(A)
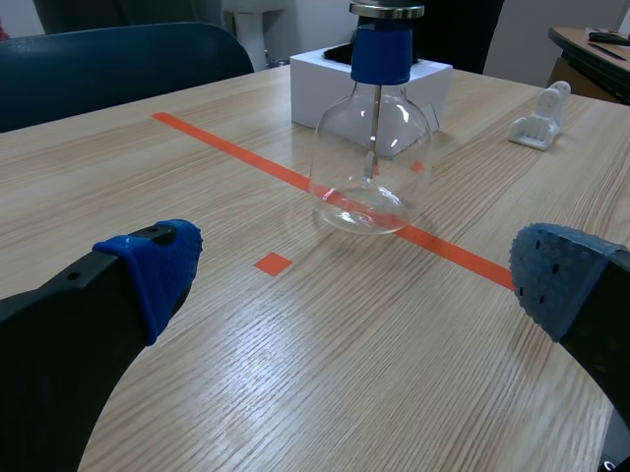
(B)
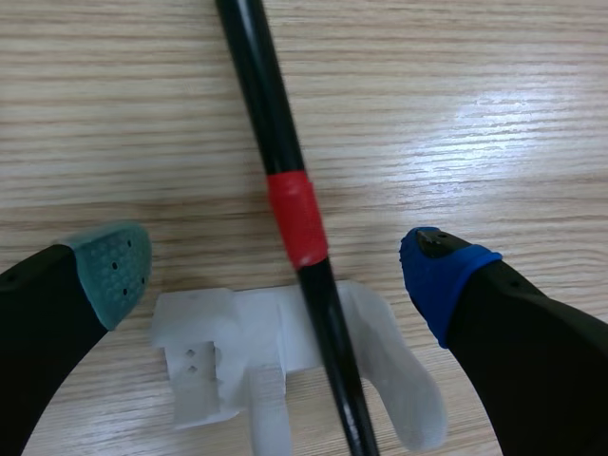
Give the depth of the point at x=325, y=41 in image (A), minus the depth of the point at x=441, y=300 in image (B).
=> 250.9 centimetres
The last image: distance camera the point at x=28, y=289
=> 7.7 centimetres
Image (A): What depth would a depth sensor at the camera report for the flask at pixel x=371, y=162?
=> 26.1 centimetres
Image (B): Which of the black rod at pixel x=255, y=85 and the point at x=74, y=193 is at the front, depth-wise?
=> The black rod at pixel x=255, y=85
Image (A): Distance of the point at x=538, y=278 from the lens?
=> 9.5 centimetres
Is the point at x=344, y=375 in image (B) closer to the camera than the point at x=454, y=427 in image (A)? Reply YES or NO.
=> YES
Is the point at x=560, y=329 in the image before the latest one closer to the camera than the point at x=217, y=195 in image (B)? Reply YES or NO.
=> YES
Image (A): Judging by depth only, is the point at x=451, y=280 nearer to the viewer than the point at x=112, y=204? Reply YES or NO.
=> YES
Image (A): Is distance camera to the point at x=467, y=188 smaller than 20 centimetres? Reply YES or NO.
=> NO
